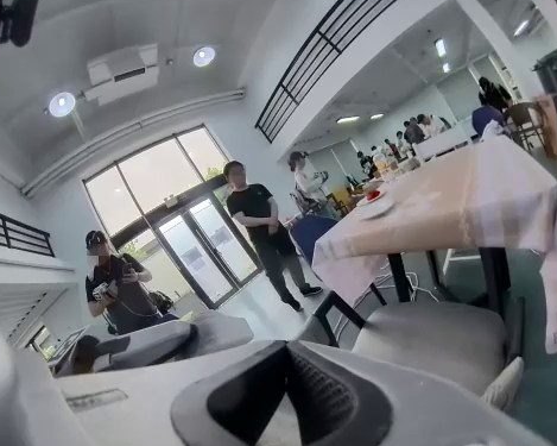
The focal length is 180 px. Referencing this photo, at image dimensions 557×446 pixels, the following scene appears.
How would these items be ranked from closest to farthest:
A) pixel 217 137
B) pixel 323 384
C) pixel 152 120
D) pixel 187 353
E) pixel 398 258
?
pixel 323 384
pixel 187 353
pixel 398 258
pixel 152 120
pixel 217 137

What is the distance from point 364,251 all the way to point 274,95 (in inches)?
193.66

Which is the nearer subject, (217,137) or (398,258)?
(398,258)

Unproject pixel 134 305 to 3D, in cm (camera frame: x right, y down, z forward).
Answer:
(-117.8, 62.4, 114.2)

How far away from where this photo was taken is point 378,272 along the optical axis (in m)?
0.81

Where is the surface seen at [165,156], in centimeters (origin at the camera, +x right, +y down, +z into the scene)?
(-280.8, -172.4, 406.4)

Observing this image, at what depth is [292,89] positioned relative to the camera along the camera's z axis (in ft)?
12.33

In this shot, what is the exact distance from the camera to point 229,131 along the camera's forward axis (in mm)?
4697

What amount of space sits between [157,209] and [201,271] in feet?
5.71

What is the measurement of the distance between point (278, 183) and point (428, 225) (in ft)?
15.57

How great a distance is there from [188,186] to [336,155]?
4.61 metres

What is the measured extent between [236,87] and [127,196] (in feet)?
13.63

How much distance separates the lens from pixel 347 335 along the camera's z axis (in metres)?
1.06

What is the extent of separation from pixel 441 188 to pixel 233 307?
3.76 m

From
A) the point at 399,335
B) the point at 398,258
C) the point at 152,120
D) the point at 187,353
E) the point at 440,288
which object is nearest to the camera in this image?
the point at 187,353

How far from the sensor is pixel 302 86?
11.600ft

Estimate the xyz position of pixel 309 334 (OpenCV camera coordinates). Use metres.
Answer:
(0.082, 0.298, 0.420)

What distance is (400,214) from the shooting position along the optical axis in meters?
0.42

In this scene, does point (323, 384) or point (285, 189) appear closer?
point (323, 384)

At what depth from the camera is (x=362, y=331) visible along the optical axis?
0.50 m

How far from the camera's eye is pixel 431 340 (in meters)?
0.31

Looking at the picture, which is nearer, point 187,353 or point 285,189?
point 187,353

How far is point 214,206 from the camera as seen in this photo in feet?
14.28
